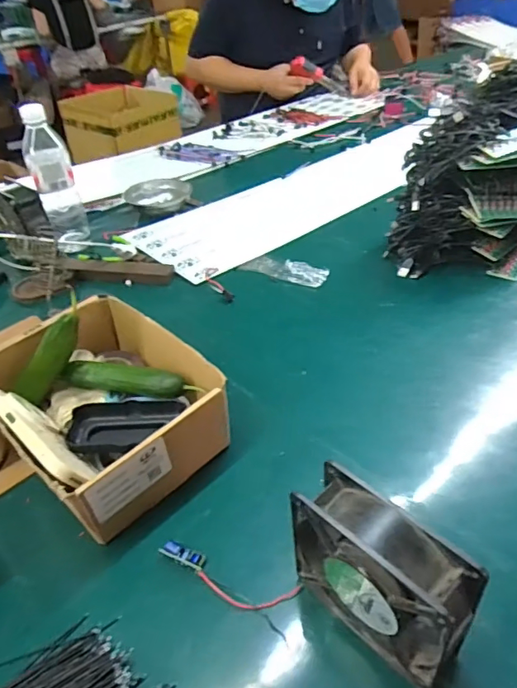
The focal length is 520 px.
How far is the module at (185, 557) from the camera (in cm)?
43.3
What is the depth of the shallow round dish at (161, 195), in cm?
98.4
